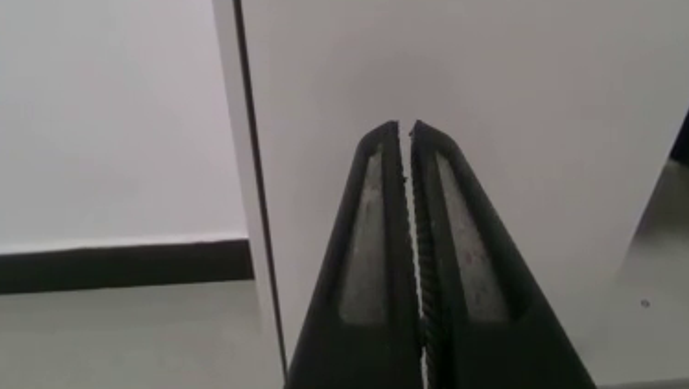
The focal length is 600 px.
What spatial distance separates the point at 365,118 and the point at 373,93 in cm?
1.4

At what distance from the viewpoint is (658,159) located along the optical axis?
0.317 metres

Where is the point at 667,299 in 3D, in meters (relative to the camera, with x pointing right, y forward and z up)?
(0.295, 0.550, -0.096)

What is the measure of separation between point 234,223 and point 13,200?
22.2cm

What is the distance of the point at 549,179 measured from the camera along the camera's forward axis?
1.045 ft

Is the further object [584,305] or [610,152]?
[584,305]

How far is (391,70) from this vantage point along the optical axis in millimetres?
264

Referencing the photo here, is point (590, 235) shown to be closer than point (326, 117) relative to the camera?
No

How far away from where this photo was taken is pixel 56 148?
1.913ft

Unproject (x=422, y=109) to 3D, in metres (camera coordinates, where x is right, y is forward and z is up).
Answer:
(0.036, 0.278, 0.039)

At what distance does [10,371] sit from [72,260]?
0.410 feet

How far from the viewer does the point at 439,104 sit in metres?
0.277

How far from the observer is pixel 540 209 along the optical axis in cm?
33.3

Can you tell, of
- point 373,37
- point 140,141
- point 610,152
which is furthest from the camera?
point 140,141

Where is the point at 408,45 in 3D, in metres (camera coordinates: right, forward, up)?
(0.027, 0.256, 0.064)

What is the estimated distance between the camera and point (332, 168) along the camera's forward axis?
297 mm

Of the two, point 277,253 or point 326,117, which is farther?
point 277,253

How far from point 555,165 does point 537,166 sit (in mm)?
10

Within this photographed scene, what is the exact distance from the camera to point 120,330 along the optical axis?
2.198ft

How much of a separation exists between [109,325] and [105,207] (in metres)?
0.136

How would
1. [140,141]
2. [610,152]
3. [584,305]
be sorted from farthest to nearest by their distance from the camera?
[140,141], [584,305], [610,152]

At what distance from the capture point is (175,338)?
664 millimetres

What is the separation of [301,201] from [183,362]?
403 mm
